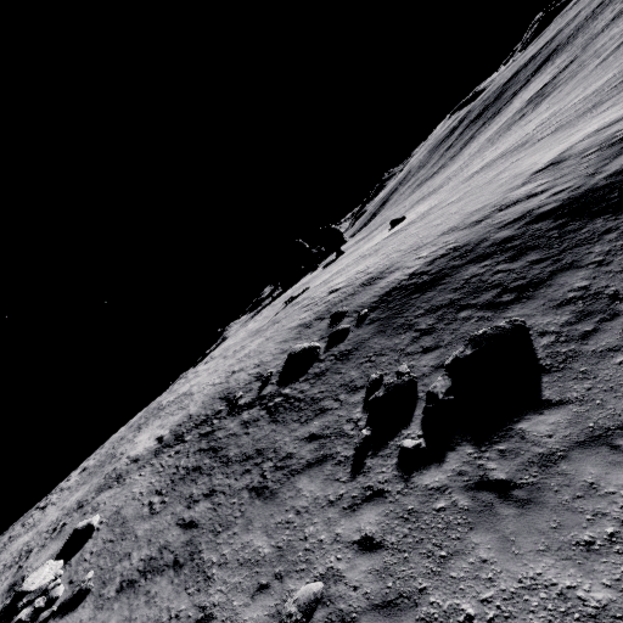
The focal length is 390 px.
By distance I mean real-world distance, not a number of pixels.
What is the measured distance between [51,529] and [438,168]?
74.4 meters

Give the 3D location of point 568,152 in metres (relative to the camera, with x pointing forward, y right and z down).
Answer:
(17.64, 11.42, -7.03)

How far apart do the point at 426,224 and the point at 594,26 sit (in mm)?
52977

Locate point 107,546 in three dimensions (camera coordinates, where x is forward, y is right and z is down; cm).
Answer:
(1215, -652, 754)

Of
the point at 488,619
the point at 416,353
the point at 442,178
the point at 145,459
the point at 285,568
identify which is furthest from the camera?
the point at 442,178

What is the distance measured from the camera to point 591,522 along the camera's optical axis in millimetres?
5170

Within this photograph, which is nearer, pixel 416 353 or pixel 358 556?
pixel 358 556

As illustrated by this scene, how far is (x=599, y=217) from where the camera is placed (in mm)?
11473

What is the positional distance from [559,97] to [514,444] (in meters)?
40.0

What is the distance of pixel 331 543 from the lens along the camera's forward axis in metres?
7.41

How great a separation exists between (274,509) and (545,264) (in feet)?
32.4

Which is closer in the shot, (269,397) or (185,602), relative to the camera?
(185,602)

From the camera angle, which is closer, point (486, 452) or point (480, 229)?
point (486, 452)

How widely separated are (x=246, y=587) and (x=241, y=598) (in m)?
0.21

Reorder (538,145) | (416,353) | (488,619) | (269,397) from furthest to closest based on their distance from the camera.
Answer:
(538,145) > (269,397) > (416,353) > (488,619)

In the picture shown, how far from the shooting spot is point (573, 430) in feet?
21.2

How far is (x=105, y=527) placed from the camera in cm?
1342

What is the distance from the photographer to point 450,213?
2206cm

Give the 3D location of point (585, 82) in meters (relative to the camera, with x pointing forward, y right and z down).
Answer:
(31.59, 21.67, -18.08)

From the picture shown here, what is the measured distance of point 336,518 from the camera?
786 cm

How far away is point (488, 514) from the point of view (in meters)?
6.10

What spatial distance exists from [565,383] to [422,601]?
4632 mm

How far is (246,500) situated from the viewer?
10167mm
